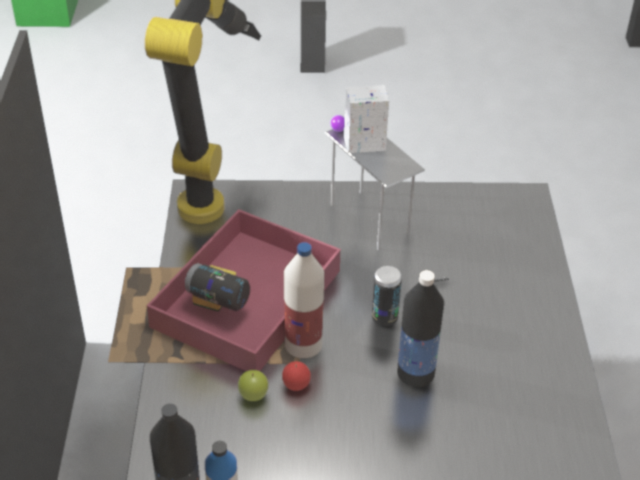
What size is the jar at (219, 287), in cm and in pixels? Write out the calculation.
True size ≈ 15.4 cm
Endpoints: (187, 276), (248, 298)
Size in pixels = √((248 − 187)² + (298 − 276)²) = 65 px
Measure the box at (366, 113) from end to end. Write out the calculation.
True size ≈ 16.5 cm
Endpoints: (365, 151), (367, 86)
Size in pixels = √((367 − 365)² + (151 − 86)²) = 65 px
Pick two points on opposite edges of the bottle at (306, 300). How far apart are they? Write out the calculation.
True size ≈ 8.2 cm
Endpoints: (285, 300), (322, 300)
Size in pixels = 322 − 285 = 37 px
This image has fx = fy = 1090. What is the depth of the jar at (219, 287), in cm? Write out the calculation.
Depth = focal length × true size ÷ size in pixels = 1090 × 15.4 ÷ 65 = 258.2 cm
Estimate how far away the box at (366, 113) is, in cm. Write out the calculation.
Depth = focal length × true size ÷ size in pixels = 1090 × 16.5 ÷ 65 = 276.7 cm
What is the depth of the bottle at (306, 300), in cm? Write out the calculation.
Depth = focal length × true size ÷ size in pixels = 1090 × 8.2 ÷ 37 = 241.6 cm
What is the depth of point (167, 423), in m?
2.029
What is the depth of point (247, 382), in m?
2.404
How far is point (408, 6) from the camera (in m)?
5.060
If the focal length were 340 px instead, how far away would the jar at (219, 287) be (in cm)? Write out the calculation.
Depth = focal length × true size ÷ size in pixels = 340 × 15.4 ÷ 65 = 80.6 cm
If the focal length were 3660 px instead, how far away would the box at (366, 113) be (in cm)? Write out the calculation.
Depth = focal length × true size ÷ size in pixels = 3660 × 16.5 ÷ 65 = 929.1 cm
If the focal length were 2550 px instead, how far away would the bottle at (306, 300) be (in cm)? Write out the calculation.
Depth = focal length × true size ÷ size in pixels = 2550 × 8.2 ÷ 37 = 565.1 cm
